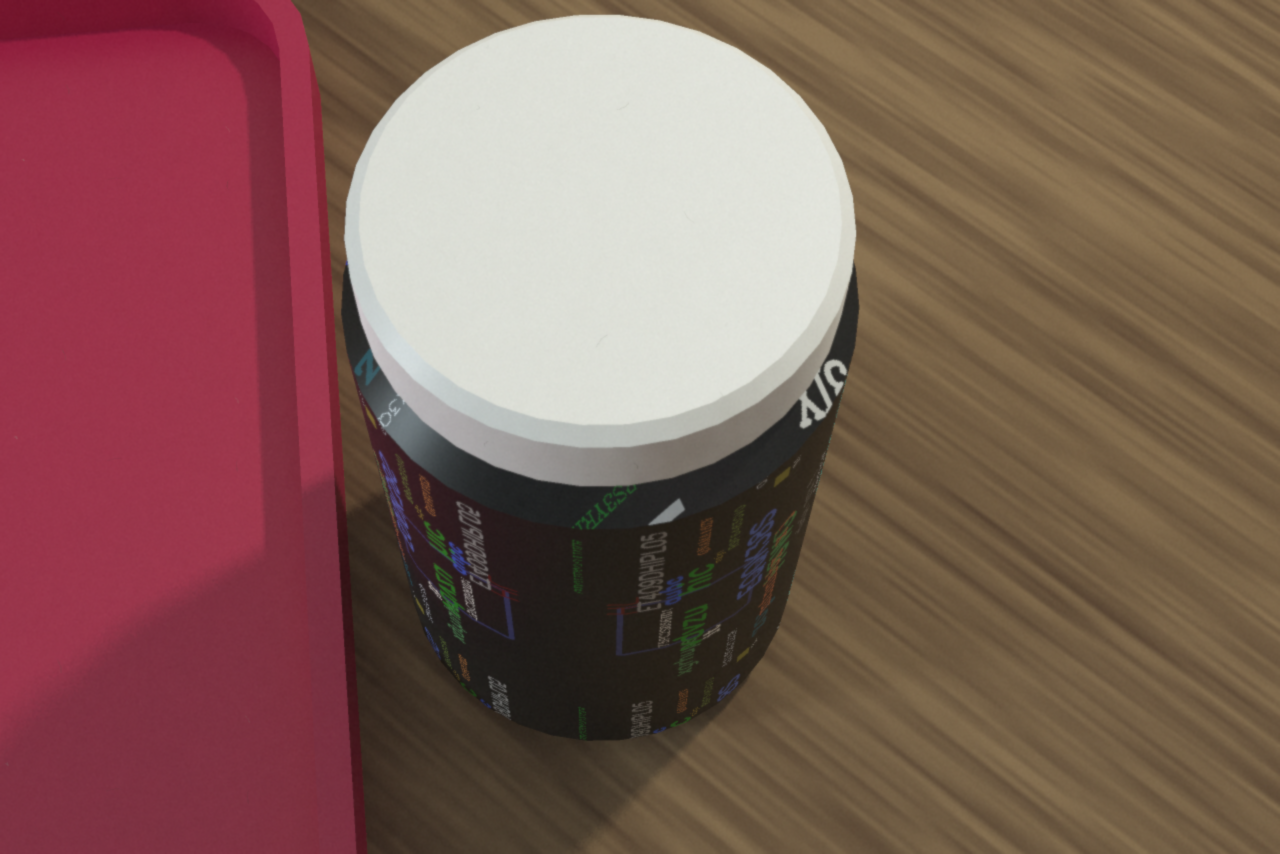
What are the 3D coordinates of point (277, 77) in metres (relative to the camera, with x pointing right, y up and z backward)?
(-0.076, 0.073, -0.372)

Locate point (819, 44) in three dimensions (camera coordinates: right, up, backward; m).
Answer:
(0.039, 0.082, -0.383)

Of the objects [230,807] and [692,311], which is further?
[230,807]

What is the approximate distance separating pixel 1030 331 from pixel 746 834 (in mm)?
116

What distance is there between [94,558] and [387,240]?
13.5 centimetres

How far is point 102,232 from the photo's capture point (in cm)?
35.5

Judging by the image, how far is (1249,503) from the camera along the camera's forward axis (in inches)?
13.27

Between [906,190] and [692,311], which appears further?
[906,190]

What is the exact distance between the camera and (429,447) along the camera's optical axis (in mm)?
226

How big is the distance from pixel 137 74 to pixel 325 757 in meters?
0.16

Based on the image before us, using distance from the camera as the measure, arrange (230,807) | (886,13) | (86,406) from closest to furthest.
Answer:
(230,807), (86,406), (886,13)

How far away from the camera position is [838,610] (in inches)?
12.84

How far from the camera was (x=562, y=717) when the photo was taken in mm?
298

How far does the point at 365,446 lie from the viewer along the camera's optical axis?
33.9cm

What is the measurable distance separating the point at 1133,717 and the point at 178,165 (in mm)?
215

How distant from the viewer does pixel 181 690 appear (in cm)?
31.4

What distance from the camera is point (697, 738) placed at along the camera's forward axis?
315 mm

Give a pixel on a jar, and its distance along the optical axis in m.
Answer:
(600, 361), 0.212 m
